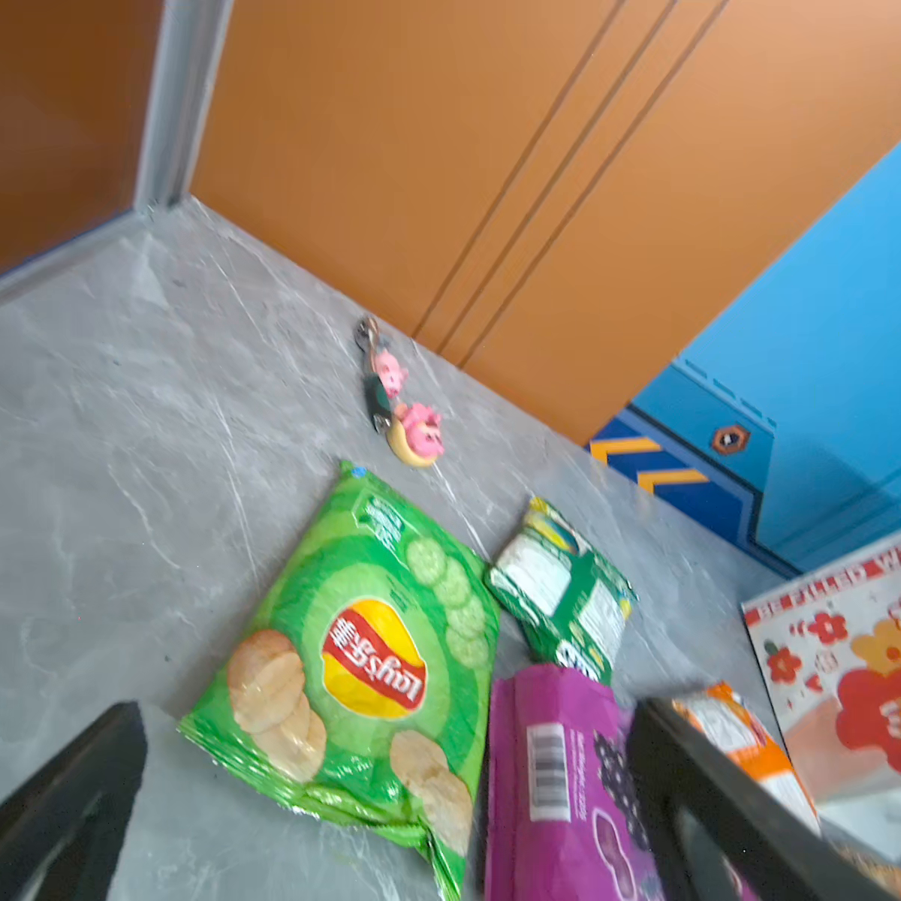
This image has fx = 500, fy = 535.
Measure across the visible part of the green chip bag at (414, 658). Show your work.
Actual size ≈ 21.4 cm
Edges: (316, 815), (478, 557)
Apparent size = sqrt((478 - 316)^2 + (815 - 557)^2) = 305 px
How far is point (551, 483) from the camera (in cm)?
58.8
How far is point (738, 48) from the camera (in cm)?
44.1
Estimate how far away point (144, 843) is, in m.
0.234
